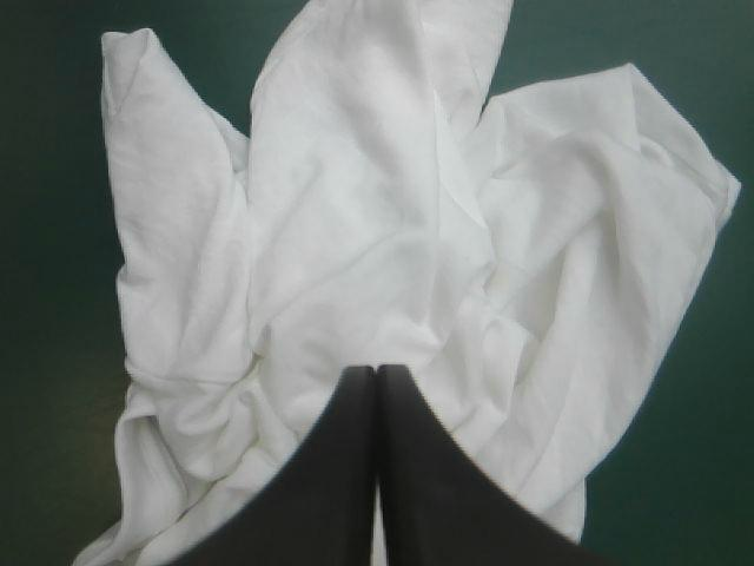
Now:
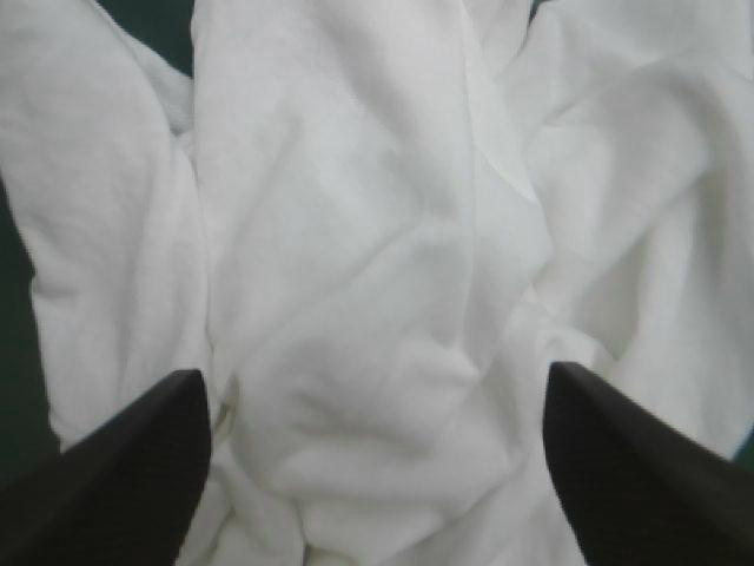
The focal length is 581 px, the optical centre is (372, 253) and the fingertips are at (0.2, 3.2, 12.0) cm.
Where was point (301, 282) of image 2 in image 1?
[315, 269]
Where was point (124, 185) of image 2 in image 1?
[197, 202]
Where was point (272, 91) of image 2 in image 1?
[304, 144]
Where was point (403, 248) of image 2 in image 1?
[388, 247]
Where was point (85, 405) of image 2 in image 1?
[153, 354]
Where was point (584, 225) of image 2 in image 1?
[519, 245]
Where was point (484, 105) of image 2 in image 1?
[449, 158]
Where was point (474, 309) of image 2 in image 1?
[437, 293]
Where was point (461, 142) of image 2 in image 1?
[431, 180]
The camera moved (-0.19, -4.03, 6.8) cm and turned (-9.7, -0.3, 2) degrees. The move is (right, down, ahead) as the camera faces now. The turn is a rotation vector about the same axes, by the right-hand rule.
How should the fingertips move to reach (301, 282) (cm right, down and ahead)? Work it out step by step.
In image 1: (315, 269)
Lens distortion: small
Corrected for the turn = (315, 269) rotated by (9.7, 0.3, -2) degrees = (316, 172)
Disparity in y = 172 - 282 = -110 px
Pixels from centre = 172 - 253 = -81 px
Depth = (focal length · move down - pixels from centre · move ahead) / disparity = (581 · (-4.03) - (-81) · 6.8) / (-110) = (-2341.43 - (-550.8)) / (-110) = -1790.63 / (-110) = 16.3 cm
Right of the camera = (x - centre x) · depth / focal length = (301 - 372) · 16.3 / 581 = -2.0 cm
Down from the camera = (y - centre y) · depth / focal length = (282 - 253) · 16.3 / 581 = 0.8 cm
From the fingertips = (right, down, depth) - fingertips = (-2.0, 0.8, 16.3) - (0.2, 3.2, 12.0) = (-2.2, -2.4, 4.3) cm
Between the fingers? no
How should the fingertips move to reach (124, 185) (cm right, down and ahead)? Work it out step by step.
In image 1: (197, 202)
Lens distortion: small
Corrected for the turn = (197, 202) rotated by (9.7, 0.3, -2) degrees = (192, 107)
Disparity in y = 107 - 185 = -78 px
Pixels from centre = 107 - 253 = -146 px
Depth = (focal length · move down - pixels from centre · move ahead) / disparity = (581 · (-4.03) - (-146) · 6.8) / (-78) = (-2341.43 - (-992.8)) / (-78) = -1348.63 / (-78) = 17.3 cm
Right of the camera = (x - centre x) · depth / focal length = (124 - 372) · 17.3 / 581 = -7.4 cm
Down from the camera = (y - centre y) · depth / focal length = (185 - 253) · 17.3 / 581 = -2.0 cm
From the fingertips = (right, down, depth) - fingertips = (-7.4, -2.0, 17.3) - (0.2, 3.2, 12.0) = (-7.6, -5.2, 5.3) cm
Between the fingers? no
